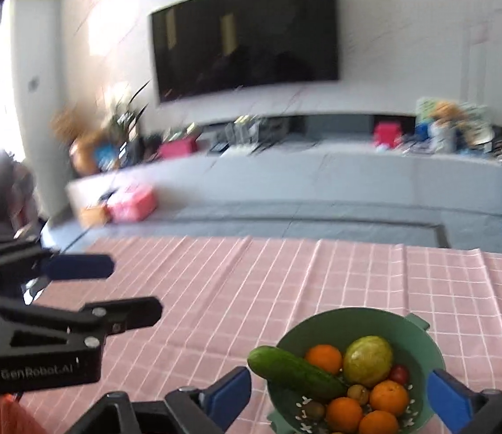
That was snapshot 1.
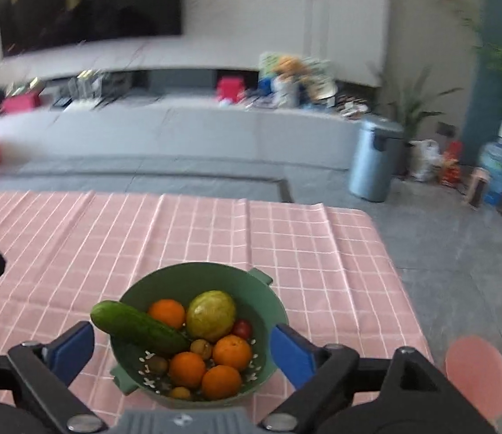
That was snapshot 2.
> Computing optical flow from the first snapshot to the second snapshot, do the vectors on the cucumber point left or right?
Left
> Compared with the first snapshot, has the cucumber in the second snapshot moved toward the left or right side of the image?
Left
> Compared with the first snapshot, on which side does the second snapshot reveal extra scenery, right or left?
Right
